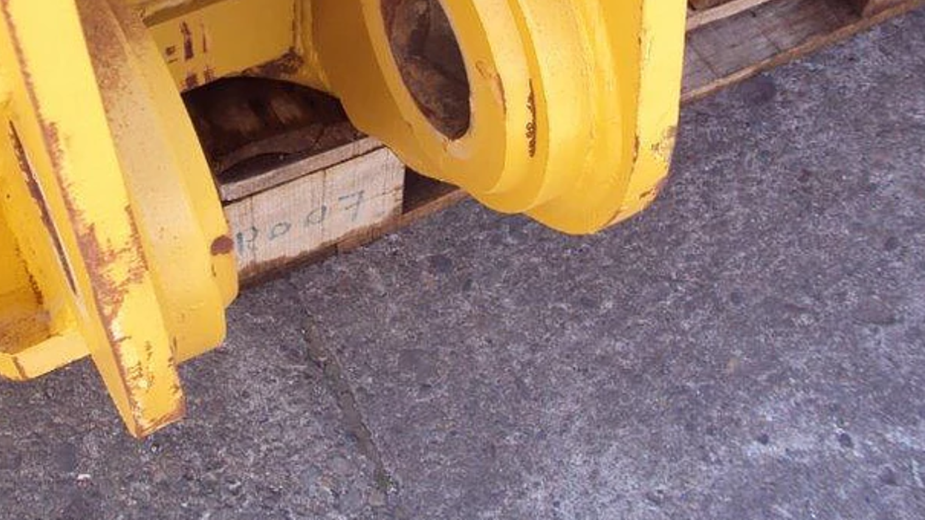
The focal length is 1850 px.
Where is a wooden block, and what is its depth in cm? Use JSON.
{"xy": [314, 211], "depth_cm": 133.8}
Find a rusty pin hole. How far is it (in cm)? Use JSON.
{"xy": [424, 48], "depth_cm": 114.3}
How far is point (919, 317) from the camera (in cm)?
140.7
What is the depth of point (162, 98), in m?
0.99
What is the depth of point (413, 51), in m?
1.14
